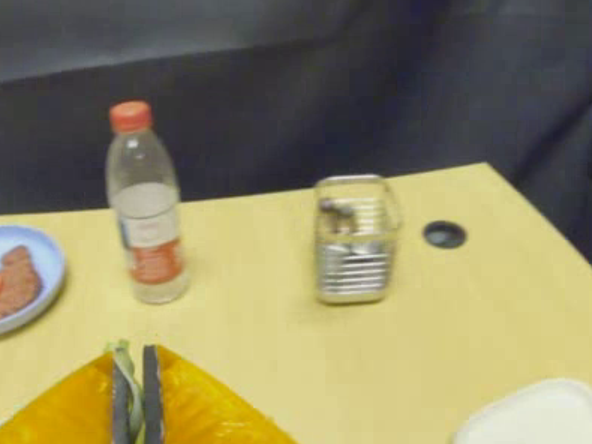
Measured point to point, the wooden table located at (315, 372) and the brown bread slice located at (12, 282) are 34.3 centimeters apart.
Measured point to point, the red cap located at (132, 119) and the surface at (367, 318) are 30.6 centimeters apart.
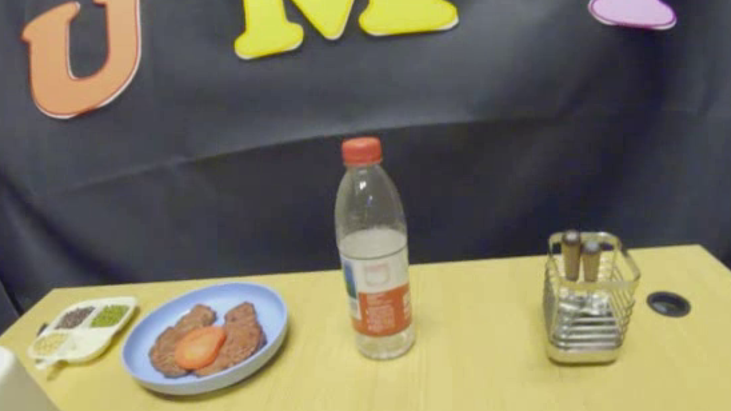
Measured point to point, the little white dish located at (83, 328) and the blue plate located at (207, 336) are 24.7 centimeters apart.
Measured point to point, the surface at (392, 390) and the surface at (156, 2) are 81.3 centimeters apart.
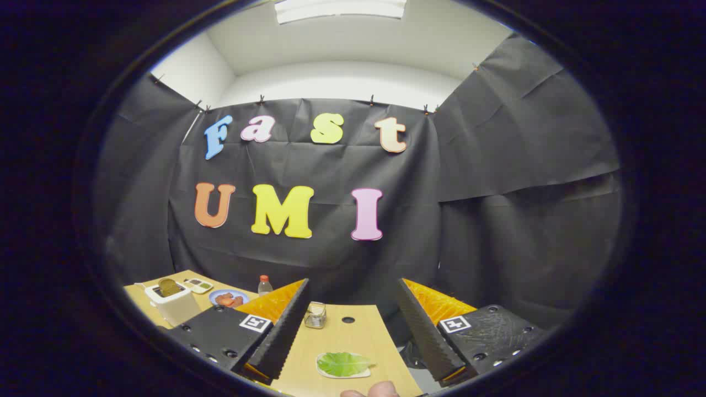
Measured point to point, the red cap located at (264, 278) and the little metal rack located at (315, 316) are 25.6 centimeters apart.
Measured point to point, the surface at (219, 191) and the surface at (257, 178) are 30.7 centimeters apart.
